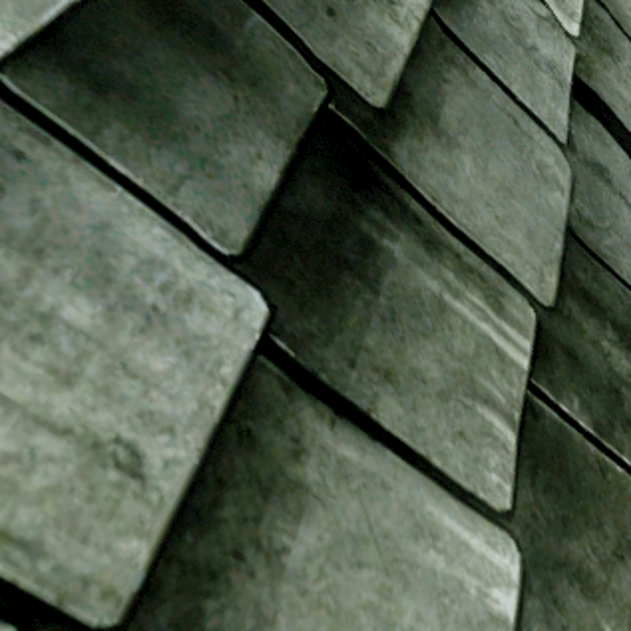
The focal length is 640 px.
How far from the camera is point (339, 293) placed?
137cm

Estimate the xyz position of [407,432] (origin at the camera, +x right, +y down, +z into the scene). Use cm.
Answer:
(18, 25, 131)

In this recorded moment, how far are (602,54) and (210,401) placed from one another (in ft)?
8.62

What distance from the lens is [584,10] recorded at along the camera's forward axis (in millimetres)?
3065

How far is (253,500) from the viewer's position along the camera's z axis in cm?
103

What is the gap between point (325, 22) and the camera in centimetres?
177

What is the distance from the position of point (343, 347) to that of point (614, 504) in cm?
89

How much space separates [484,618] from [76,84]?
1265 millimetres

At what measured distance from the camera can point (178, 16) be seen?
1.42m

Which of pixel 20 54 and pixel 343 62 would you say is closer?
pixel 20 54

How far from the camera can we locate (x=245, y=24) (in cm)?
155

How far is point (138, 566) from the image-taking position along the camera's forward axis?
86 cm

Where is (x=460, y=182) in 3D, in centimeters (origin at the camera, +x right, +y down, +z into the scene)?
(38, -34, 186)

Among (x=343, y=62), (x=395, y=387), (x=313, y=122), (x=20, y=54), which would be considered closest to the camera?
(x=20, y=54)

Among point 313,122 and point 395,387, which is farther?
point 313,122

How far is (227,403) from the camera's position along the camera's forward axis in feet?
3.51

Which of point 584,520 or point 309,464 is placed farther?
point 584,520

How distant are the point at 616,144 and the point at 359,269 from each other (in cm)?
166

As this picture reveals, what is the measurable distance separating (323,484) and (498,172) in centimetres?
123

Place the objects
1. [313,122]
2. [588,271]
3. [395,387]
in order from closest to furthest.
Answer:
[395,387] < [313,122] < [588,271]

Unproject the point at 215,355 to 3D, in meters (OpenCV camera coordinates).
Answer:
(-0.18, 0.07, 1.09)

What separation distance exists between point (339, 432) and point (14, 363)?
0.60 meters

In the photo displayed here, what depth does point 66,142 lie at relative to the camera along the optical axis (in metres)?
1.10
